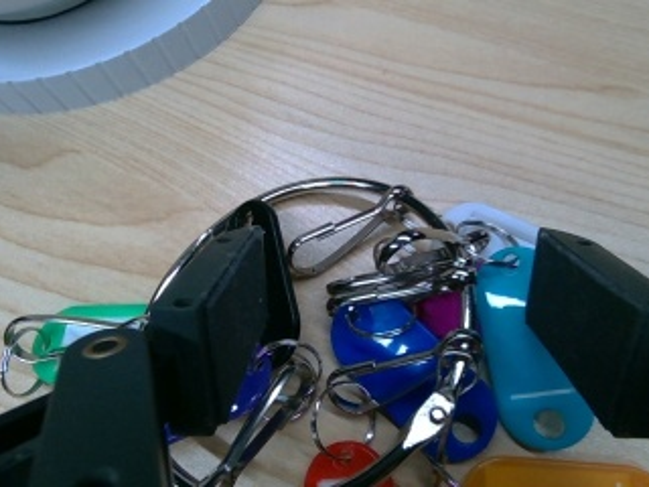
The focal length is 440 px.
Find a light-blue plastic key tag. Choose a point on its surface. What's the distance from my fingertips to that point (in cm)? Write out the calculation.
Where the fingertips would meet: at (397, 269), depth ≈ 11.2 cm
Light-blue plastic key tag: at (546, 414), depth ≈ 10.3 cm
Ahead = object depth − fingertip depth = 10.3 − 11.2 = -0.9 cm
Right of the fingertips ≈ 3.4 cm
Down from the fingertips ≈ 3.4 cm
Total distance = √(ahead² + right² + down²) = √((-0.9)² + 3.4² + 3.4²) = 4.9 cm
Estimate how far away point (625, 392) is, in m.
0.066
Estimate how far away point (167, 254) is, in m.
0.132
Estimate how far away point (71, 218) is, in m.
0.140
